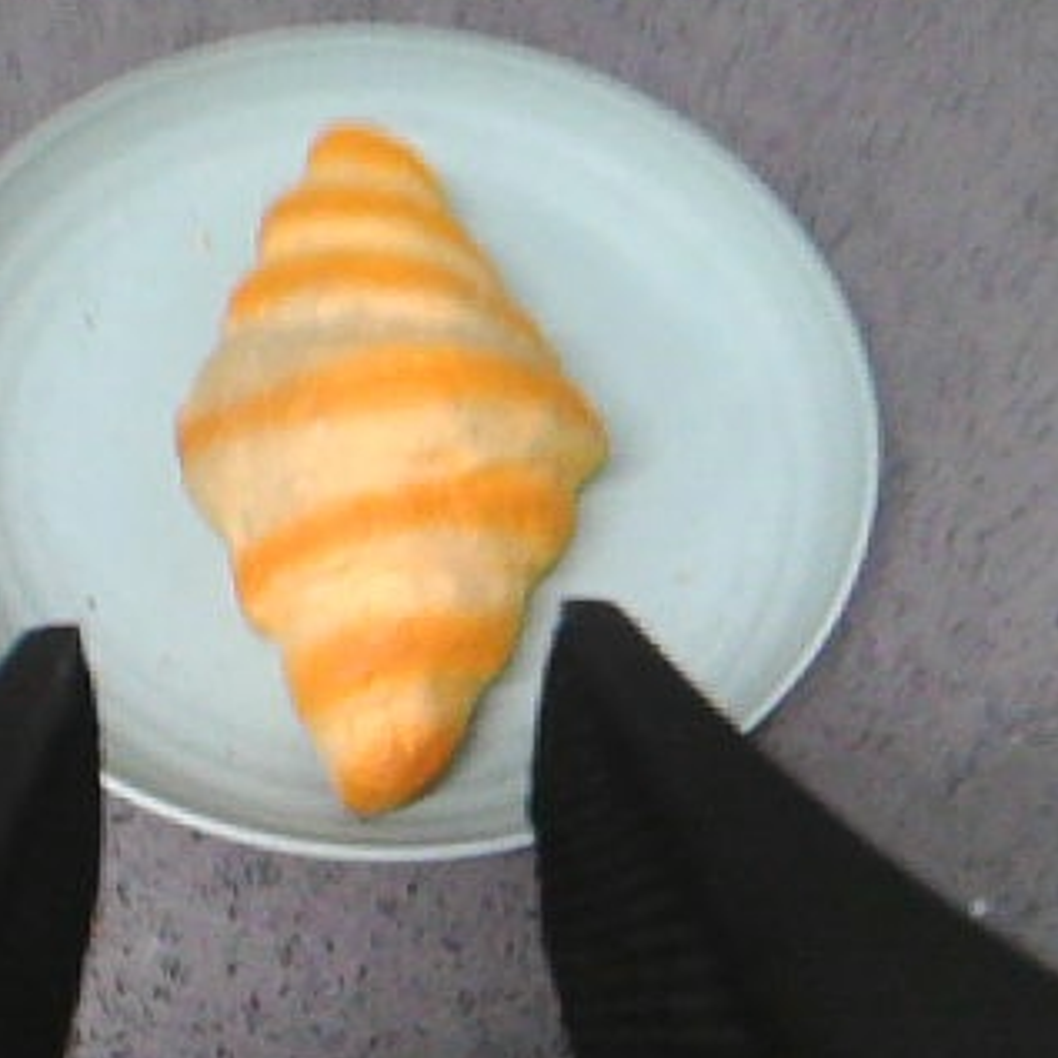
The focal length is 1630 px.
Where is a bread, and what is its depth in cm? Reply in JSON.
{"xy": [388, 438], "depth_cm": 30.2}
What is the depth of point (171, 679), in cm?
31.8
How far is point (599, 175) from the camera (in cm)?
39.2
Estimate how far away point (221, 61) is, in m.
0.398
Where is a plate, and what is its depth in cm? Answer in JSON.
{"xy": [61, 308], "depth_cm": 37.3}
